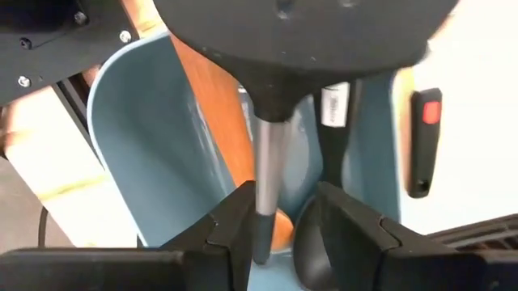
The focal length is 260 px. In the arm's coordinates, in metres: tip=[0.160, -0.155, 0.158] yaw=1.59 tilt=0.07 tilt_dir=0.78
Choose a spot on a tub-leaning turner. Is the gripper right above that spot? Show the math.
Tub-leaning turner: pixel (307, 32)
Where the gripper would land: (263, 102)
Gap right in the picture ≈ 0.000 m
Gap up in the picture ≈ 0.062 m
Picture right, in the arm's axes = (cos(yaw), sin(yaw)) = (cos(1.59), sin(1.59)) = (-0.019, 1.000)
Picture up, in the arm's axes = (-sin(yaw), cos(yaw)) = (-1.000, -0.019)
Move = gap right × picture right + gap up × picture up = 0.000 × (-0.019, 1.000) + 0.062 × (-1.000, -0.019) = (-0.062, -0.001) m
Target = tip + move = (0.160, -0.155) + (-0.062, -0.001) = (0.098, -0.156) m
Length of the move = √((-0.062)² + (-0.001)²) = 0.062 m
Lined up (within 0.02 m)? 0.062 ≥ 0.02, so no
